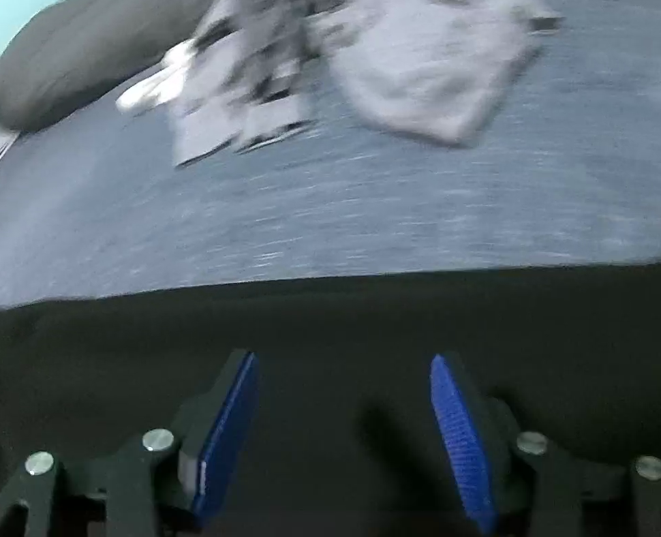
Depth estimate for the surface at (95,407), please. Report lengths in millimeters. Approximately 245 mm.
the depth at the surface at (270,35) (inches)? Around 16.7 in.
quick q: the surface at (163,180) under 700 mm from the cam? Yes.
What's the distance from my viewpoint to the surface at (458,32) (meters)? About 0.327 m.
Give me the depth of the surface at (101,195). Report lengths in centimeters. I'd estimate 45.2 cm.
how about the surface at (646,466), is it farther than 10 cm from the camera No.
